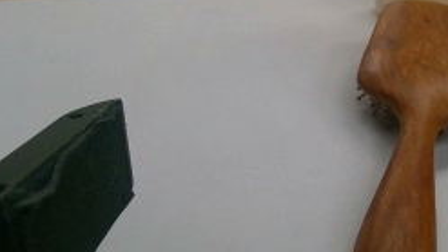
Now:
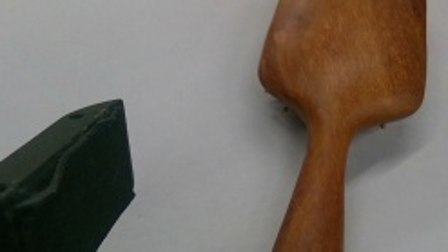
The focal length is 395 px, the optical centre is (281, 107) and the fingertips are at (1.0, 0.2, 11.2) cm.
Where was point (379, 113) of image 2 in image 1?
out of view
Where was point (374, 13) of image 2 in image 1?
out of view
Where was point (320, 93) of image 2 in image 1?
[412, 92]
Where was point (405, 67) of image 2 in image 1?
out of view
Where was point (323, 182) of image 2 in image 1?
[418, 152]
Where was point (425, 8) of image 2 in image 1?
out of view
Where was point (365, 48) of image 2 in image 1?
out of view
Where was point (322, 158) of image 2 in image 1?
[416, 136]
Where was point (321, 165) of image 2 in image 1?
[416, 141]
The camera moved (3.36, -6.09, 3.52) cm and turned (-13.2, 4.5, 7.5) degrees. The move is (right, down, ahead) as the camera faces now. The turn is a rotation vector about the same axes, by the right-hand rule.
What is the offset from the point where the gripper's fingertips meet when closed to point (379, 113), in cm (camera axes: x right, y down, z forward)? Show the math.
Same point in image 1: out of view, so can't triangulate
Depth: about 18.2 cm
Right of the camera = (x - centre x) * depth / focal length = (379 - 281) * 18.2 / 395 = 4.5 cm
Down from the camera = (y - centre y) * depth / focal length = (113 - 107) * 18.2 / 395 = 0.3 cm
Offset = (right, down, depth) - fingertips = (4.5, 0.3, 18.2) - (1.0, 0.2, 11.2) = (3.5, 0.1, 7.0) cm
Between the fingers? no
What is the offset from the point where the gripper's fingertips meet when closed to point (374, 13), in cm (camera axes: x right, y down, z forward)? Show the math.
Same point in image 1: out of view, so can't triangulate
Depth: about 20.8 cm
Right of the camera = (x - centre x) * depth / focal length = (374 - 281) * 20.8 / 395 = 4.9 cm
Down from the camera = (y - centre y) * depth / focal length = (13 - 107) * 20.8 / 395 = -4.9 cm
Offset = (right, down, depth) - fingertips = (4.9, -4.9, 20.8) - (1.0, 0.2, 11.2) = (3.9, -5.1, 9.6) cm
Between the fingers? no
